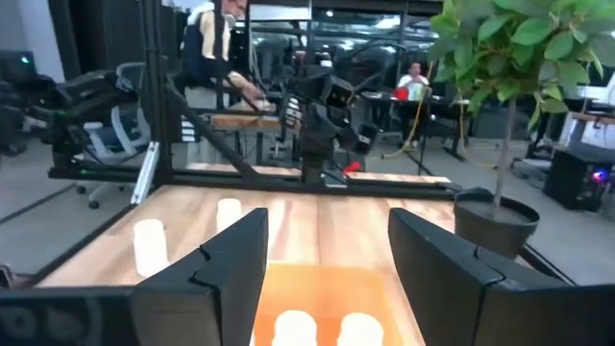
the surface at <184, 180> range from camera (m) = 0.755
the surface at <585, 257> range from camera (m) = 2.252
the surface at <148, 274> range from camera (m) = 0.435
the surface at <367, 186> range from camera (m) = 0.774
the surface at <282, 327> range from camera (m) = 0.279
the surface at <159, 114> range from camera (m) = 0.706
distance camera to the surface at <401, 258> (m) = 0.094
